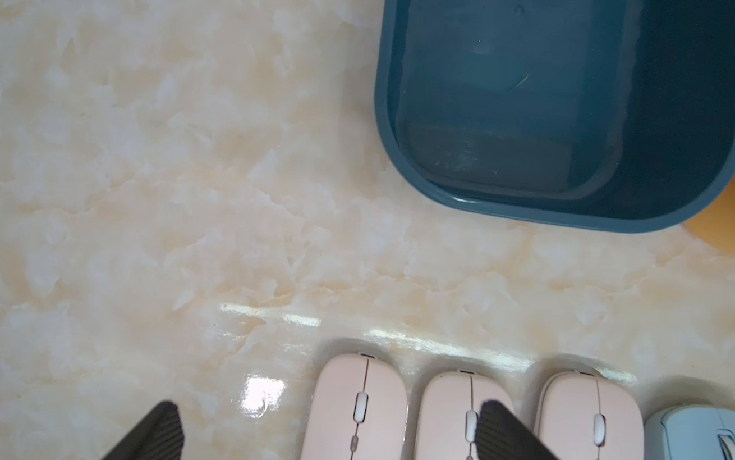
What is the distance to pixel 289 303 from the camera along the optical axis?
0.794 feet

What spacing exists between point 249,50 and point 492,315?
0.727 ft

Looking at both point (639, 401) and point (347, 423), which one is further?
point (639, 401)

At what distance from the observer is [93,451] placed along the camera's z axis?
23.9 cm

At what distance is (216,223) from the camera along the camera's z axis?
0.238 meters

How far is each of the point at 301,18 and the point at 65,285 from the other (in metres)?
0.227

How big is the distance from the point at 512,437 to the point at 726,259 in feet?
0.808

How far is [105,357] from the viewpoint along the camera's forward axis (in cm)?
23.8

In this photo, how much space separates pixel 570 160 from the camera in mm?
238

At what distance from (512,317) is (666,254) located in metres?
0.098

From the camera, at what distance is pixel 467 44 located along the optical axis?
0.234 metres

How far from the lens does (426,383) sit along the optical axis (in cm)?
24.8

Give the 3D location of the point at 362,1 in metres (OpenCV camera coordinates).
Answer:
(-0.004, -0.137, 0.236)

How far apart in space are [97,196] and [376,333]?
0.664 ft

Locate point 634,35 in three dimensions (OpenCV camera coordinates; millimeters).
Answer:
(155, -108, 233)

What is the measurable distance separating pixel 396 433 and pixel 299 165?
16.3cm

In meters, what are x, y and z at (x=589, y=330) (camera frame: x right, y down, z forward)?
(0.134, 0.057, 0.249)

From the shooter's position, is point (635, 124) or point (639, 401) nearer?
point (635, 124)

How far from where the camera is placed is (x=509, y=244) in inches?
9.63

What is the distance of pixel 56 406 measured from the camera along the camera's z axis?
23.8cm
